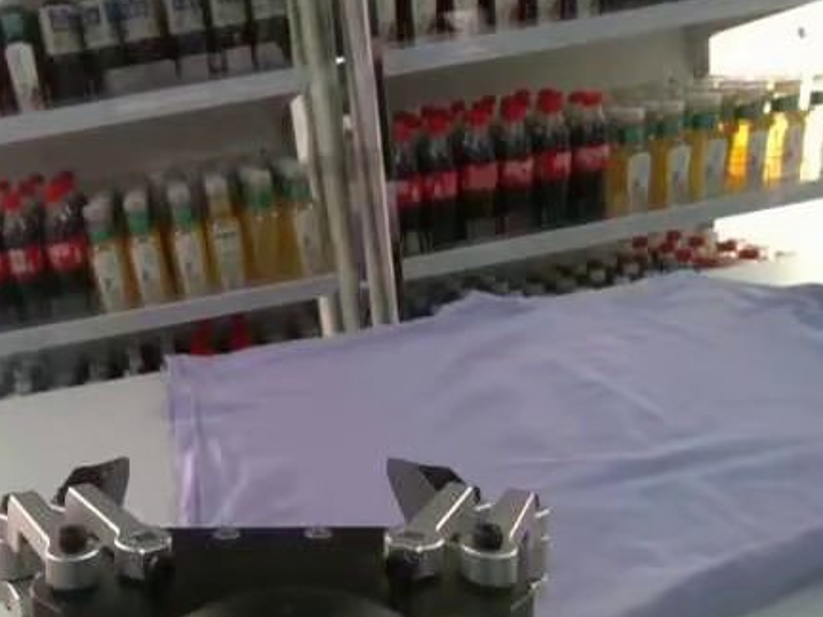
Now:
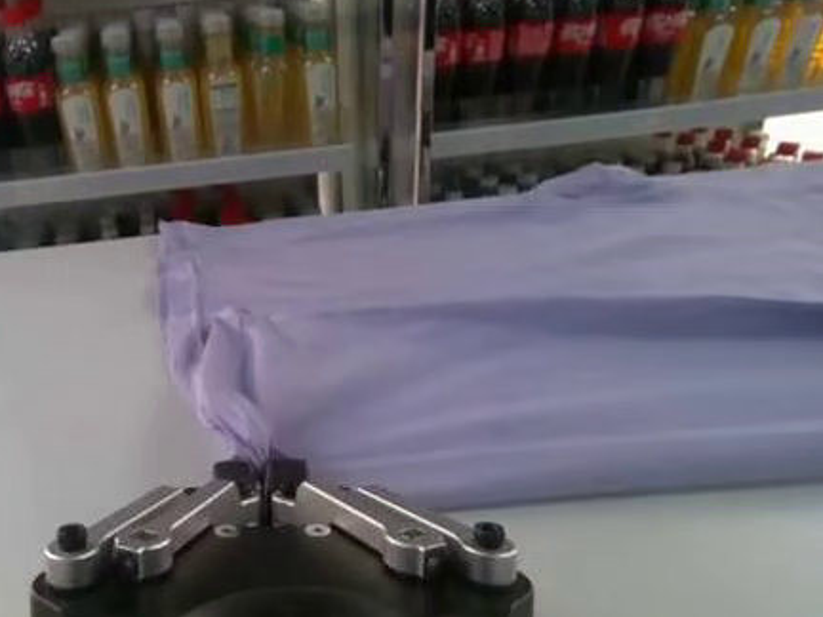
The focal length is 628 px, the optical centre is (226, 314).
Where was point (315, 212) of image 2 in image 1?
[315, 329]
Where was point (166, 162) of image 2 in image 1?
[181, 300]
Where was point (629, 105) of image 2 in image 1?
[574, 222]
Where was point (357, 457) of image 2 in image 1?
[297, 510]
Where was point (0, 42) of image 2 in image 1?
[42, 213]
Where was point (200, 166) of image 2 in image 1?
[211, 301]
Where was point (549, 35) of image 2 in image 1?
[495, 172]
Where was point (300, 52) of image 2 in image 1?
[287, 202]
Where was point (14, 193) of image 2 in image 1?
[54, 334]
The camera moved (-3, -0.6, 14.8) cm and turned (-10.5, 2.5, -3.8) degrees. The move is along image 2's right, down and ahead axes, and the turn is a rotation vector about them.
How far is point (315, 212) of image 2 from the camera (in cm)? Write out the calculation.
Match in image 1: (315, 329)
Lens distortion: small
Corrected for the turn = (315, 329) rotated by (10.5, -2.5, 3.8) degrees = (291, 218)
Parallax in x = 291 − 315 = -24 px
Pixels from centre = 291 − 226 = 65 px
Depth = (focal length × move right − pixels from centre × move ahead) / parallax = (628 × (-3) − 65 × 14.8) / (-24) = (-1884 − 962) / (-24) = -2846 / (-24) = 118.6 cm
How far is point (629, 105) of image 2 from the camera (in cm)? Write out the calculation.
Match in image 1: (574, 222)
Lens distortion: small
Corrected for the turn = (574, 222) rotated by (10.5, -2.5, 3.8) degrees = (562, 127)
Parallax in x = 562 − 629 = -67 px
Pixels from centre = 562 − 226 = 336 px
Depth = (focal length × move right − pixels from centre × move ahead) / parallax = (628 × (-3) − 336 × 14.8) / (-67) = (-1884 − 4972.8) / (-67) = -6856.8 / (-67) = 102.3 cm
